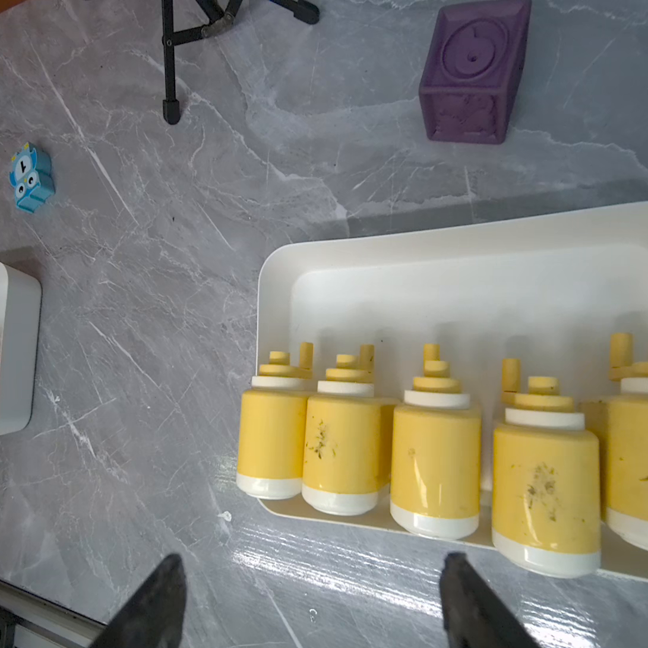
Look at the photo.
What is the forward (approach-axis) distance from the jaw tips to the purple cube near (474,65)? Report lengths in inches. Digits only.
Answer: 9.2
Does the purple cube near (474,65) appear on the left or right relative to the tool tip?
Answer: right
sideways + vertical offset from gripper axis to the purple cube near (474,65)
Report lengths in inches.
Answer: 3.9 to the right, 4.9 up
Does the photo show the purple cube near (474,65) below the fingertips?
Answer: no
